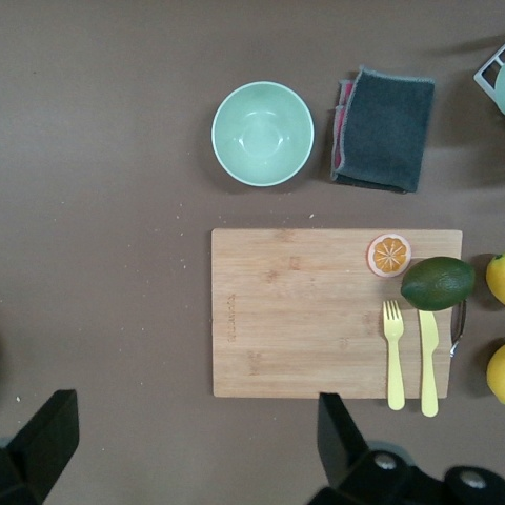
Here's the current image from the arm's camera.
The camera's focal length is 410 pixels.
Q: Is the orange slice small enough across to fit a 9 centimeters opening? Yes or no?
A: yes
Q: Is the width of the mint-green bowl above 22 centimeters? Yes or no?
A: no
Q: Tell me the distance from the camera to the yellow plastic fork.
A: In camera coordinates, the yellow plastic fork has a depth of 53.7 centimeters.
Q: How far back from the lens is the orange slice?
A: The distance between the lens and the orange slice is 53.0 centimeters.
